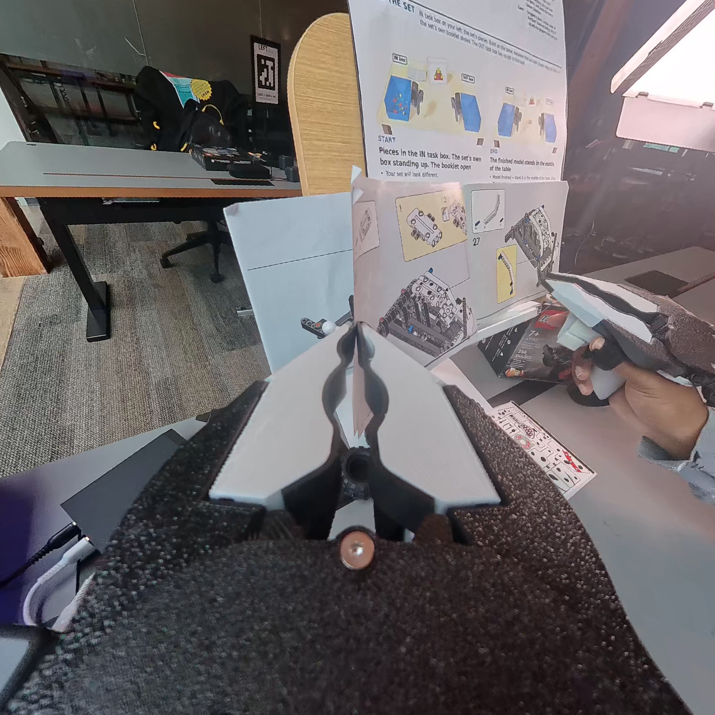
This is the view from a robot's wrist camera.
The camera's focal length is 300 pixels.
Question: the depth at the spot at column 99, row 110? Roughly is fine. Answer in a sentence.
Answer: From the viewpoint of this photo, the spot at column 99, row 110 is 251 cm away.

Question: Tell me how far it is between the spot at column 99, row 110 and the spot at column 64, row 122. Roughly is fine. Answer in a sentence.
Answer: The spot at column 64, row 122 lies at a distance from the spot at column 99, row 110 of about 30 cm.

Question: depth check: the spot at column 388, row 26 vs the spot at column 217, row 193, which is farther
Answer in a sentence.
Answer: Seen from the camera, of the spot at column 388, row 26 and the spot at column 217, row 193 the further one is the spot at column 217, row 193.

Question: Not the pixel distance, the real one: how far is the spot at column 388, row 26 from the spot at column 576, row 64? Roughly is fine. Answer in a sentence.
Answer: distance from the spot at column 388, row 26 to the spot at column 576, row 64 is roughly 333 cm

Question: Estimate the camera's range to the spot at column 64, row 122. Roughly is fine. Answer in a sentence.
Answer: The camera's distance to the spot at column 64, row 122 comes out to 247 cm.

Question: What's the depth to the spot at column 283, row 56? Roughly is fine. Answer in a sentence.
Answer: The spot at column 283, row 56 appears at a camera distance of 274 cm.

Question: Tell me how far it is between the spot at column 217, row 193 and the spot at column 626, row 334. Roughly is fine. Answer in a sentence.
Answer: The vector from the spot at column 217, row 193 to the spot at column 626, row 334 has a length of 139 cm.

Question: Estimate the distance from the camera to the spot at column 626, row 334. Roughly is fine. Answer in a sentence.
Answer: The spot at column 626, row 334 is at a depth of 27 cm.

